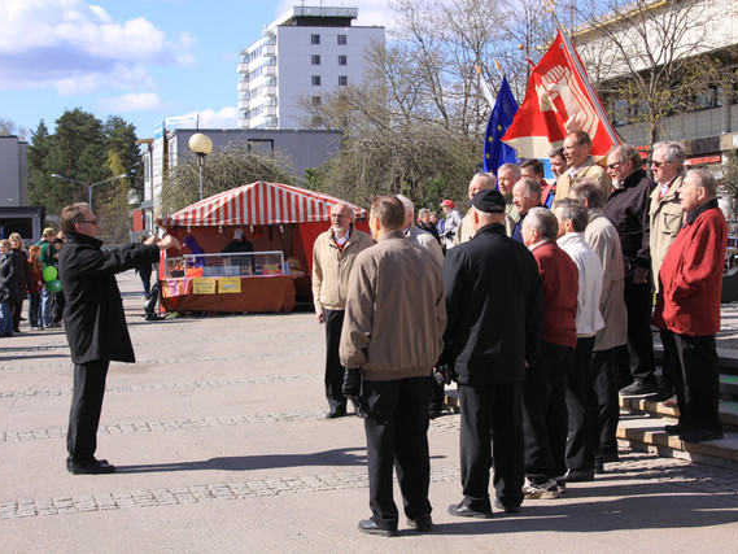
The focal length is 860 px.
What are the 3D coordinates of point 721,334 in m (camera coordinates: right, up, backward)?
(4.23, -0.68, -10.31)

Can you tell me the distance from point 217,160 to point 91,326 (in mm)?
23830

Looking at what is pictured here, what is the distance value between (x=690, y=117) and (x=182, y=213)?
25605 millimetres

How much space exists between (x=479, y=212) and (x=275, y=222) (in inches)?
586

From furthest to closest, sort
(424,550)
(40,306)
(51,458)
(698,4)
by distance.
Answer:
(698,4), (40,306), (51,458), (424,550)

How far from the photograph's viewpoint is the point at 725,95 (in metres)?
32.3

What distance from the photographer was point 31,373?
1200cm

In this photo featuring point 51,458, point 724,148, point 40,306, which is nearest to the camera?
point 51,458

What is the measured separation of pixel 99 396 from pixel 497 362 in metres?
3.28

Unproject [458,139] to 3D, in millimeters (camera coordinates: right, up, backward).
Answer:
(2979, 4577, -28654)

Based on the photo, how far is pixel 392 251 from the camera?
200 inches

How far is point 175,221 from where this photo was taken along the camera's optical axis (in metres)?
19.4

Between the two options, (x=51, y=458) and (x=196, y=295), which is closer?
(x=51, y=458)

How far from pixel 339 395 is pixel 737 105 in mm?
32160

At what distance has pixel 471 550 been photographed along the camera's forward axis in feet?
15.7

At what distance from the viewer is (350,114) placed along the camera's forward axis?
3703cm

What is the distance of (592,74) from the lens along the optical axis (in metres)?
26.9

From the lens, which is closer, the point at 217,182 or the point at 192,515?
the point at 192,515

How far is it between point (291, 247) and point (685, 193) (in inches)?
647

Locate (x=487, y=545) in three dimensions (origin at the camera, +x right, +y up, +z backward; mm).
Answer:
(665, -1512, -4847)

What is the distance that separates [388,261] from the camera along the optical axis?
5066 mm

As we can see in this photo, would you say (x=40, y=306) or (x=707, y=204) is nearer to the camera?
(x=707, y=204)

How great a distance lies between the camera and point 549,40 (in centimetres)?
2543
